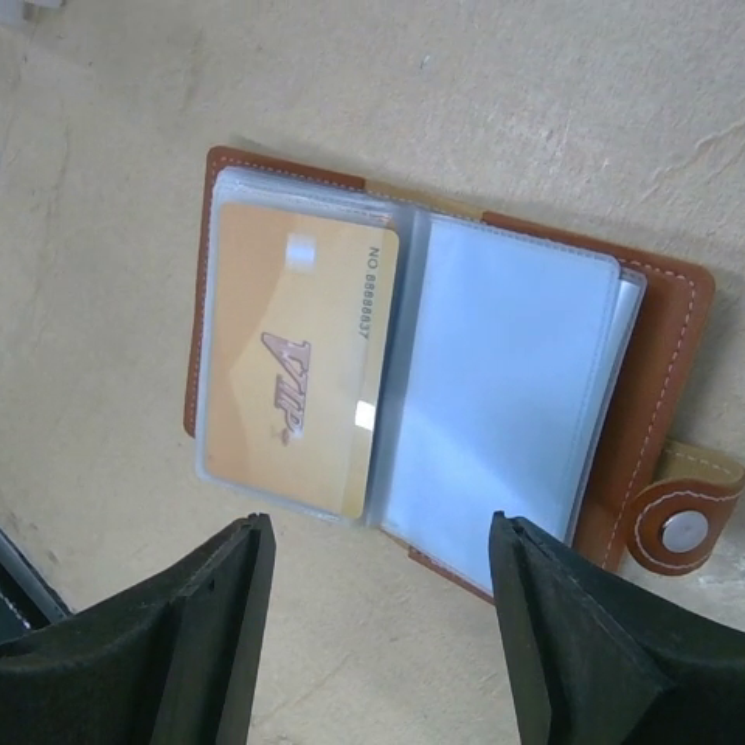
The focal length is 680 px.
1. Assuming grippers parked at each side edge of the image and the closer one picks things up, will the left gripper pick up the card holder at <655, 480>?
no
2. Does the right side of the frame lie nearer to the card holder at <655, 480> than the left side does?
yes
